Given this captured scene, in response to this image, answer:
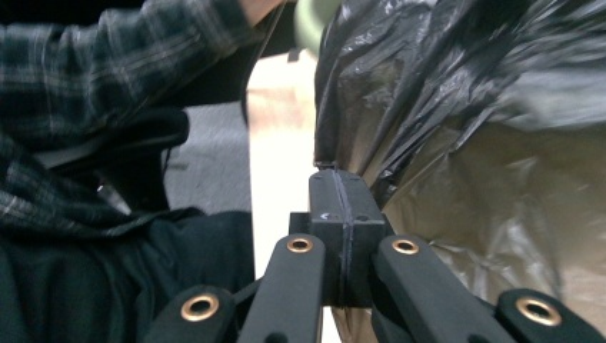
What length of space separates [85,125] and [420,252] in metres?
0.37

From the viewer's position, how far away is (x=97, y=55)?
303mm

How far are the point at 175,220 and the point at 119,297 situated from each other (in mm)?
144

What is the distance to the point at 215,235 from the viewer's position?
395mm

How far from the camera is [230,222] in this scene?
40.9 cm

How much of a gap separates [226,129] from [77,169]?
1135 millimetres

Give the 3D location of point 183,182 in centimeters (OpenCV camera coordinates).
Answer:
(-50.9, 4.7, 133.0)

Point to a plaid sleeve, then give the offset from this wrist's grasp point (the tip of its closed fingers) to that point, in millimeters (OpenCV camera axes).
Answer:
(86, 65), offset (-224, -113, 195)

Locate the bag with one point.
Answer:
(465, 129)

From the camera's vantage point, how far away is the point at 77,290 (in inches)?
11.46

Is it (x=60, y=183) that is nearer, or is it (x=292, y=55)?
(x=60, y=183)

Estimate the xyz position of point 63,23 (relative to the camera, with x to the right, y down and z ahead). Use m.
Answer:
(-0.779, -0.482, 1.006)

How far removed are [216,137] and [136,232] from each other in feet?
3.71

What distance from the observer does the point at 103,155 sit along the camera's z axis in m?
0.42

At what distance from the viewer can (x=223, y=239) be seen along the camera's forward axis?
390 millimetres

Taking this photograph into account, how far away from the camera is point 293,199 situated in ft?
1.06

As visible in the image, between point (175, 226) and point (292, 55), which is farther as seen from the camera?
point (292, 55)

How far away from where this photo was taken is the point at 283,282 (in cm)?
6.1

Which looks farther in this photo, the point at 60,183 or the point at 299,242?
the point at 60,183
